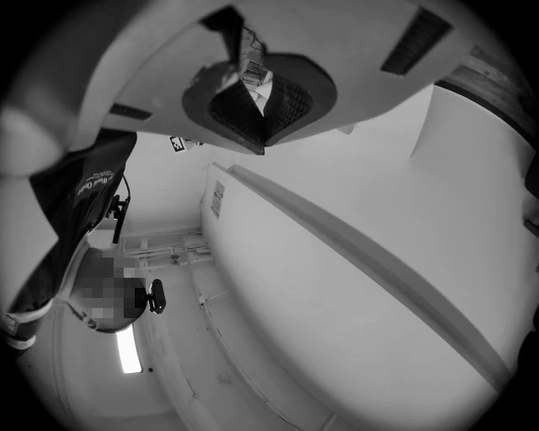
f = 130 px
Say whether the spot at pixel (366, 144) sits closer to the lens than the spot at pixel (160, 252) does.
Yes

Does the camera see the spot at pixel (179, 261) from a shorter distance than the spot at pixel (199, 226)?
Yes

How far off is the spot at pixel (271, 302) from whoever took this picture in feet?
About 3.9ft

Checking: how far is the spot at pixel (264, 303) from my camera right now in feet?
About 4.1ft

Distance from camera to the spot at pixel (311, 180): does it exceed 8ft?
No

